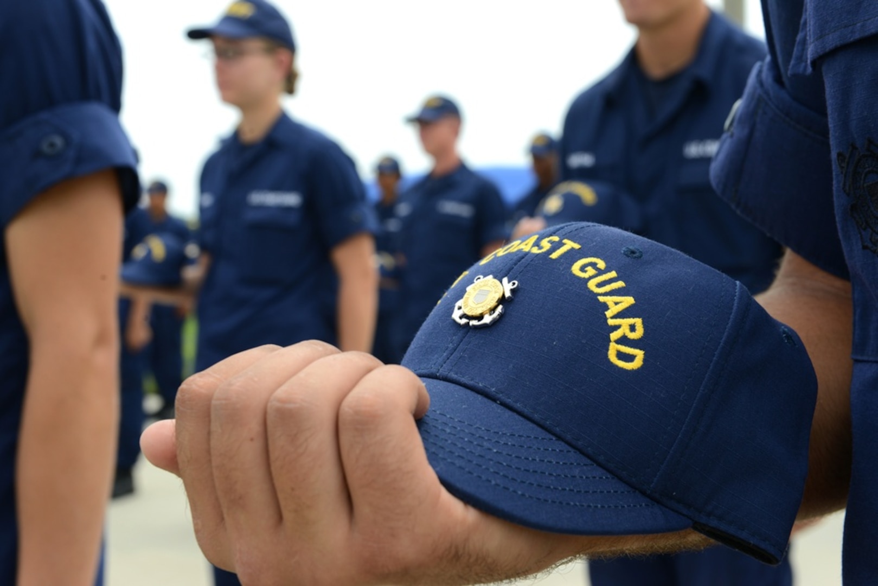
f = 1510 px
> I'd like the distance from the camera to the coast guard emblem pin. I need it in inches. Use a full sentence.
The coast guard emblem pin is at a depth of 29.7 in.
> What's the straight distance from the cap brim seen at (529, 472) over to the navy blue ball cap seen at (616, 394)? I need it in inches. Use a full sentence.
The cap brim seen at (529, 472) and the navy blue ball cap seen at (616, 394) sit about 2.3 in from each other.
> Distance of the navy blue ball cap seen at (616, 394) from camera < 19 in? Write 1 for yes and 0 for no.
0
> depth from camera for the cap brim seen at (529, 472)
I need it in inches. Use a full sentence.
The distance between the lens and the cap brim seen at (529, 472) is 27.8 in.
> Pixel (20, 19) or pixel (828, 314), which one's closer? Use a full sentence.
In the comparison between pixel (828, 314) and pixel (20, 19), the closer to the camera is pixel (828, 314).
